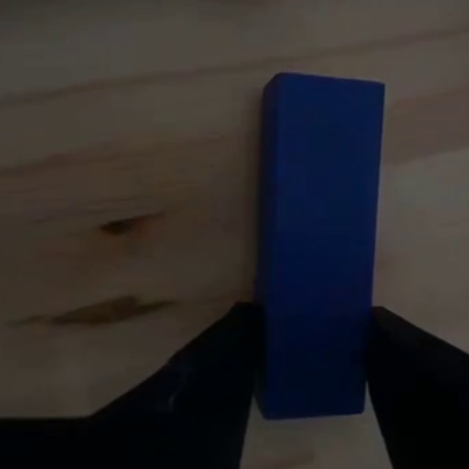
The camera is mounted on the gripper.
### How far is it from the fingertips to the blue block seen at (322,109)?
5.0 centimeters.

